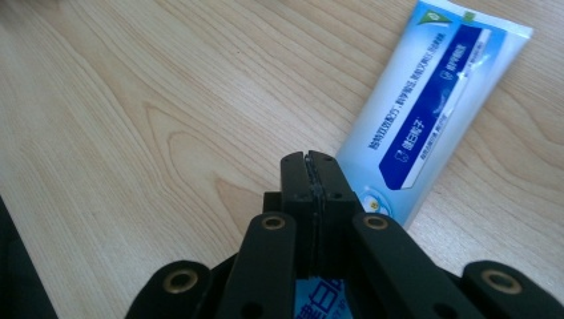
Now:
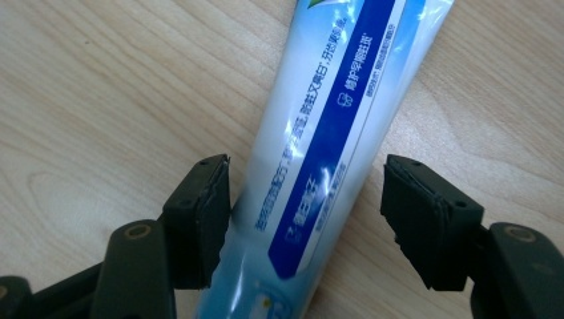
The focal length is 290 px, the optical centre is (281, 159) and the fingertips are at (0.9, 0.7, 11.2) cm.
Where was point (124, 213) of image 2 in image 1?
[237, 167]
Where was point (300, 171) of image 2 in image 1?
[409, 114]
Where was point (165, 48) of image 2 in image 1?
[294, 57]
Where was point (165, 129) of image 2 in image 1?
[284, 108]
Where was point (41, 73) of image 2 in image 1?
[201, 69]
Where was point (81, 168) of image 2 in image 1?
[213, 131]
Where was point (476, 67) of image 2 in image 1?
[550, 79]
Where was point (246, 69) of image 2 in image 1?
[352, 73]
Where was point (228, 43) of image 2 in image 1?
[342, 56]
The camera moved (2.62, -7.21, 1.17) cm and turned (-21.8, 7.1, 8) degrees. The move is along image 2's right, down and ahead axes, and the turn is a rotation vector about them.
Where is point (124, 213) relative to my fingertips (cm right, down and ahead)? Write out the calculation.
Match in image 1: (237, 167)
Lens distortion: small
With the camera's turn undone = (237, 167) rotated by (21.8, -7.1, -8) degrees = (189, 61)
Disparity in y = 61 - 213 = -152 px
Pixels from centre = 61 - 159 = -98 px
Depth = (focal length * move down - pixels from centre * move ahead) / disparity = (290 * (-7.21) - (-98) * 1.17) / (-152) = (-2090.9 - (-114.66)) / (-152) = -1976.24 / (-152) = 13.0 cm
Right of the camera = (x - centre x) * depth / focal length = (124 - 281) * 13.0 / 290 = -7.0 cm
Down from the camera = (y - centre y) * depth / focal length = (213 - 159) * 13.0 / 290 = 2.4 cm
From the fingertips = (right, down, depth) - fingertips = (-7.0, 2.4, 13.0) - (0.9, 0.7, 11.2) = (-7.9, 1.7, 1.8) cm
Between the fingers? no
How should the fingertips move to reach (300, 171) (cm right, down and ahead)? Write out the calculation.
Match in image 1: (409, 114)
Lens distortion: small
With the camera's turn undone = (409, 114) rotated by (21.8, -7.1, -8) degrees = (368, -25)
Disparity in y = -25 - 171 = -196 px
Pixels from centre = -25 - 159 = -184 px
Depth = (focal length * move down - pixels from centre * move ahead) / disparity = (290 * (-7.21) - (-184) * 1.17) / (-196) = (-2090.9 - (-215.28)) / (-196) = -1875.62 / (-196) = 9.6 cm
Right of the camera = (x - centre x) * depth / focal length = (300 - 281) * 9.6 / 290 = 0.6 cm
Down from the camera = (y - centre y) * depth / focal length = (171 - 159) * 9.6 / 290 = 0.4 cm
From the fingertips = (right, down, depth) - fingertips = (0.6, 0.4, 9.6) - (0.9, 0.7, 11.2) = (-0.3, -0.3, -1.6) cm
Between the fingers? yes
